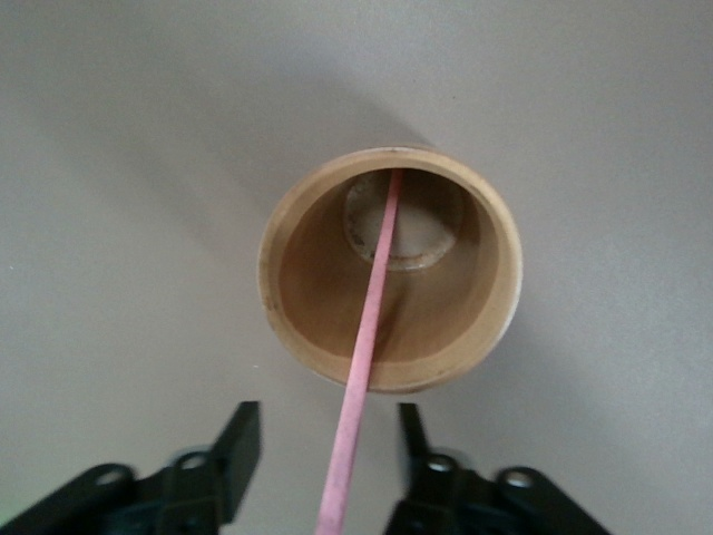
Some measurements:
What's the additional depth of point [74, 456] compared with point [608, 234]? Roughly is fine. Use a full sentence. Depth-wise, point [74, 456] exceeds point [608, 234] by 10 cm.
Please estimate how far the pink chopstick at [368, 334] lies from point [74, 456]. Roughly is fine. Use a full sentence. The estimated distance from point [74, 456] to the pink chopstick at [368, 334] is 32 cm.
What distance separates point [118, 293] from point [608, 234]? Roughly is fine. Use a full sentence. Point [608, 234] lies at a distance from point [118, 293] of about 31 cm.
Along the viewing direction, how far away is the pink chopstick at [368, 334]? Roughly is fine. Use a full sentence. In this image, the depth of the pink chopstick at [368, 334] is roughly 15 cm.
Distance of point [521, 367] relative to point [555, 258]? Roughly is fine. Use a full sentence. Measured point to point, point [555, 258] and point [521, 367] are 7 cm apart.
